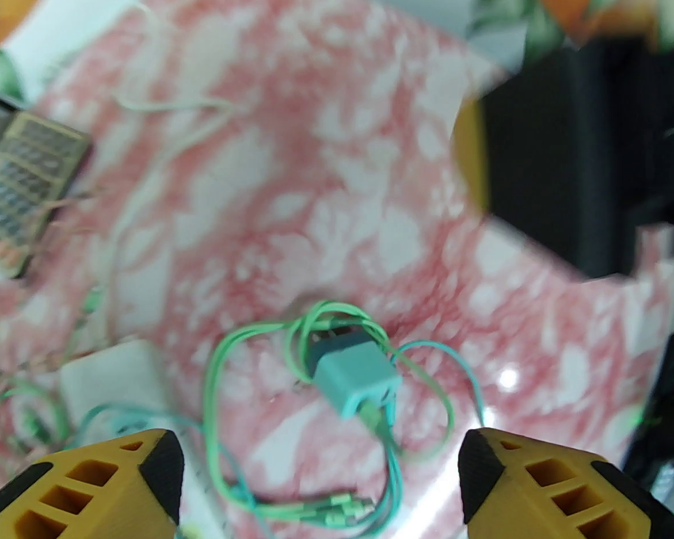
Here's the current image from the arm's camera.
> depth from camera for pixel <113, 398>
about 8.3 in
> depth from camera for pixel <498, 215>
about 3.7 in
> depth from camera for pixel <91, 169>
about 11.0 in
